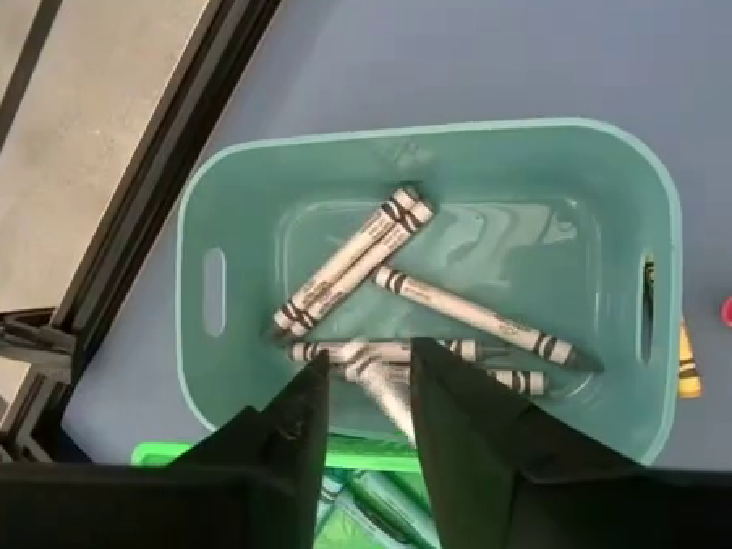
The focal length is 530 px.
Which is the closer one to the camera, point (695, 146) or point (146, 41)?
point (695, 146)

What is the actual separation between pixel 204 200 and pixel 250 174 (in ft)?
0.062

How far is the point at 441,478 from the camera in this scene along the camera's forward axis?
0.290 feet

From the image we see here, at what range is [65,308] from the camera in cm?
25.7

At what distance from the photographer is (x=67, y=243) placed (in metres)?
1.294

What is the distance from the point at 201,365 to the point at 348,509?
3.53 inches

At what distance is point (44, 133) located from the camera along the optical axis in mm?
1318

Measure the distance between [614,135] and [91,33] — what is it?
1476 millimetres

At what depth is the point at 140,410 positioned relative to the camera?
0.264 metres

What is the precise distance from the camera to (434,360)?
97 millimetres

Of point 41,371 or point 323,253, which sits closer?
point 323,253

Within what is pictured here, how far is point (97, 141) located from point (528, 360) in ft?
4.389

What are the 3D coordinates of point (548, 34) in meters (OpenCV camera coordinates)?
(0.068, -0.090, 0.203)

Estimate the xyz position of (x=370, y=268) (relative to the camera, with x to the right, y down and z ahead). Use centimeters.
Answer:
(0.1, -0.3, 21.4)

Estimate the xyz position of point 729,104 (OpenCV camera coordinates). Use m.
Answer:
(0.122, -0.057, 0.186)

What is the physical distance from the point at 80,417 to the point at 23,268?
1325 millimetres

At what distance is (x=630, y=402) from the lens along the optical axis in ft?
0.558

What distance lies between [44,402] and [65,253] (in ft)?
3.944

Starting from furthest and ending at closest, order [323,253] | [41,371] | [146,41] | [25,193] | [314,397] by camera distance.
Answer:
[25,193]
[146,41]
[41,371]
[323,253]
[314,397]

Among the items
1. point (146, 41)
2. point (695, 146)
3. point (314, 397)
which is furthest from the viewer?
point (146, 41)

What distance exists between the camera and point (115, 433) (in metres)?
0.269

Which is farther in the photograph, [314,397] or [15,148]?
[15,148]

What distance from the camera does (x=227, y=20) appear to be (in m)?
0.227
